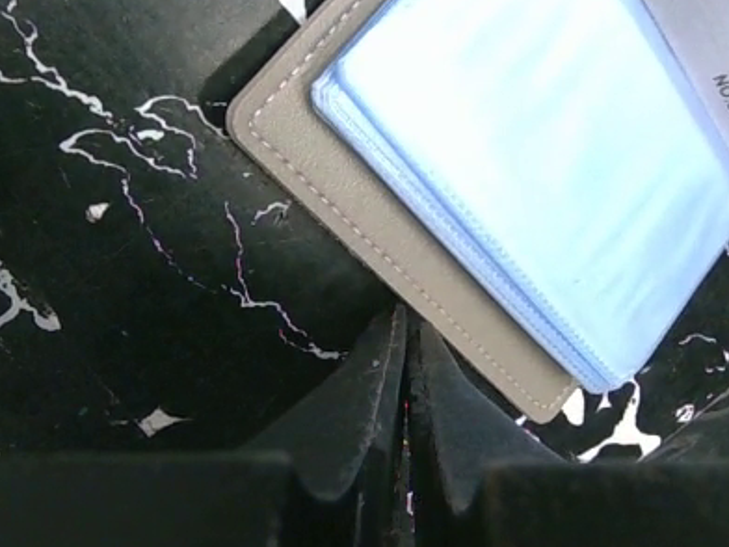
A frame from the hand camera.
Operator: Next: depth of the spot at 385,248 minus depth of the spot at 88,6. Answer in millimeters. Number only.
Robot: 27
Operator: distance from the spot at 88,6 to the spot at 90,296, in millimeters? Number only.
Robot: 48
Operator: does the spot at 209,348 sit further than 60 millimeters away from the lens
Robot: yes
Operator: Estimate how far from the lens the spot at 90,296 is. Answer in millimeters. Number only.
Robot: 128
Operator: What's the depth of the spot at 454,140 in this frame, in millimeters? Number only.
Robot: 126
Operator: Distance, the spot at 385,248 to the spot at 209,348, in millimeters? Number only.
Robot: 38
Operator: Quick one: depth of the spot at 144,413, in millimeters? Number only.
Robot: 139
